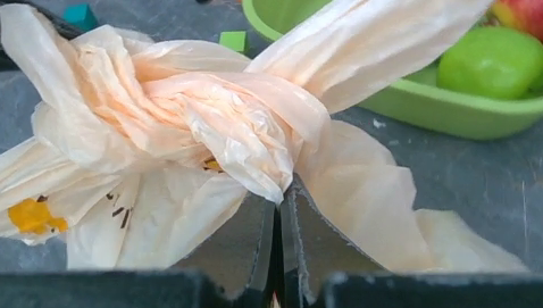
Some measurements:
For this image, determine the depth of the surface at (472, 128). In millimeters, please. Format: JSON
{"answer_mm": 365}
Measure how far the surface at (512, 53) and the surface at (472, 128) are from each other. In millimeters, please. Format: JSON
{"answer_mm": 61}
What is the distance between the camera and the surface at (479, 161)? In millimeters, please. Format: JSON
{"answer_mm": 385}
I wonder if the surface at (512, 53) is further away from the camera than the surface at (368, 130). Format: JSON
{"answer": false}
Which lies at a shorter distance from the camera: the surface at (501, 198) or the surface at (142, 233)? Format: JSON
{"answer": "surface at (142, 233)"}
